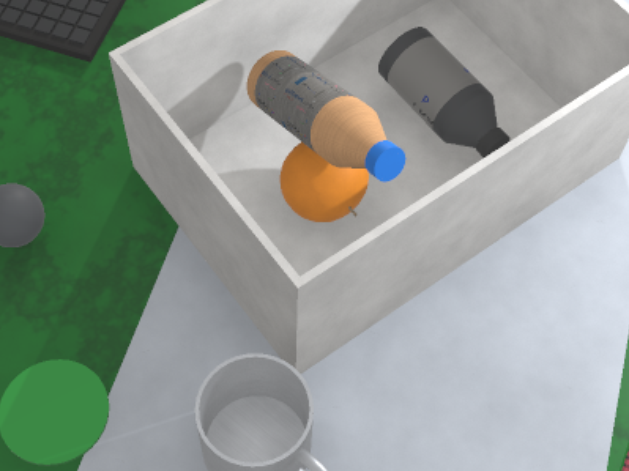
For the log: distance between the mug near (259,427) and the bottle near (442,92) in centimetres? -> ~34.6 centimeters.
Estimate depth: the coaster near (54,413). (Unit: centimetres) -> ~90.1 centimeters.
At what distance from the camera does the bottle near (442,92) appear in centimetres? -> ~99.9 centimeters.
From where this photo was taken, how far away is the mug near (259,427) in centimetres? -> ~90.0 centimeters.
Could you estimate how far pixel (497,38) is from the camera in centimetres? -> ~109.4 centimeters.
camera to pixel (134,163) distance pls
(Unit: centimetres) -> ~101.1 centimeters.
